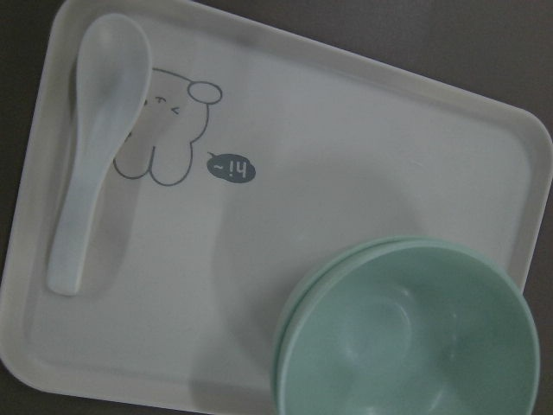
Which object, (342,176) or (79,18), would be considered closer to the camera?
(79,18)

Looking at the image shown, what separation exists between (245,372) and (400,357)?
0.10 metres

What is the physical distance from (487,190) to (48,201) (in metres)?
0.27

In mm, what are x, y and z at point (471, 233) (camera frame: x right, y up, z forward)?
(131, -16, 270)

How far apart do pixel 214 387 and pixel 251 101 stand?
173 mm

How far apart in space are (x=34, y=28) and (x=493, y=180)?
0.29 meters

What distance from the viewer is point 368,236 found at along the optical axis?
256mm

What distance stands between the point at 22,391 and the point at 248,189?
0.556 feet

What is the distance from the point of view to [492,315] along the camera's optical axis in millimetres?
223

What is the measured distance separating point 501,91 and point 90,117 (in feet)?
0.84

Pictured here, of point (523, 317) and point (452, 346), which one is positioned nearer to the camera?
point (523, 317)

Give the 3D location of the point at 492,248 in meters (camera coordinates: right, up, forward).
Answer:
(0.148, -0.026, 0.275)

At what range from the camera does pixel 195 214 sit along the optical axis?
0.768 ft

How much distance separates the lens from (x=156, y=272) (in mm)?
232

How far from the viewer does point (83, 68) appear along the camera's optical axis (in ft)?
0.67

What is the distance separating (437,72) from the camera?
0.846ft

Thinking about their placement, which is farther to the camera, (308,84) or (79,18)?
(308,84)

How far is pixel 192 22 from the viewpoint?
8.80 inches

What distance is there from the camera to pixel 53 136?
8.34 inches

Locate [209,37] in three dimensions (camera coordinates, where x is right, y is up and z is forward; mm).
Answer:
(-38, 97, 227)

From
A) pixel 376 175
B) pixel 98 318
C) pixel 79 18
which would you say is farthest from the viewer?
pixel 376 175

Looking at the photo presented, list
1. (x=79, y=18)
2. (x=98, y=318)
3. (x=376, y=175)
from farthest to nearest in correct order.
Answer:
(x=376, y=175) > (x=98, y=318) > (x=79, y=18)

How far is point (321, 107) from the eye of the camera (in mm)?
244
